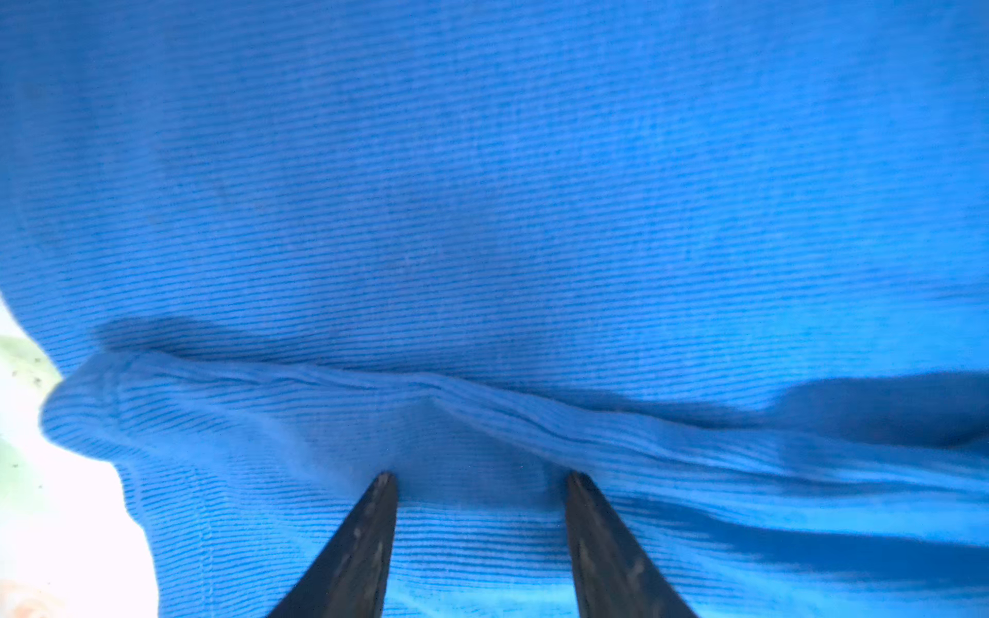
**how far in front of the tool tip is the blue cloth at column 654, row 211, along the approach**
Approximately 0.8 cm

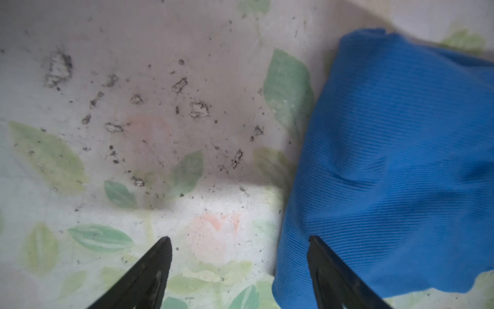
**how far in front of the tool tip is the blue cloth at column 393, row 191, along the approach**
Approximately 3.0 cm

